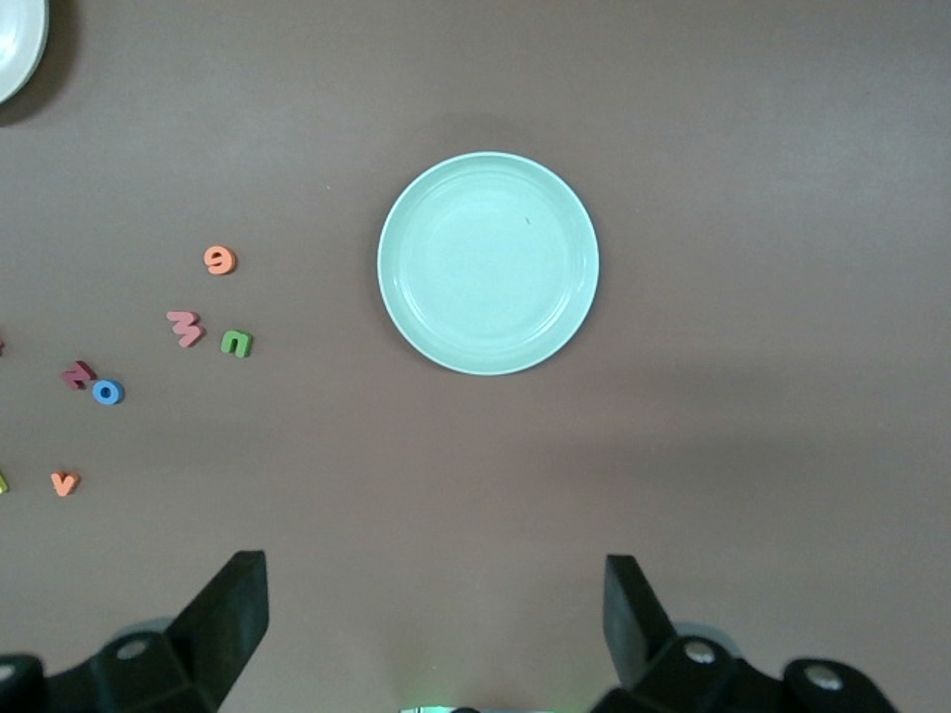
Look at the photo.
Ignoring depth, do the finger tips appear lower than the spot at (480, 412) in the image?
yes
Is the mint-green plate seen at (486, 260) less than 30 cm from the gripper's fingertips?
no
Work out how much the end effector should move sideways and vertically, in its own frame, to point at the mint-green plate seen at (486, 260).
right 2.1 cm; up 10.7 cm
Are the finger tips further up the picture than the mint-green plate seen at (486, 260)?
no
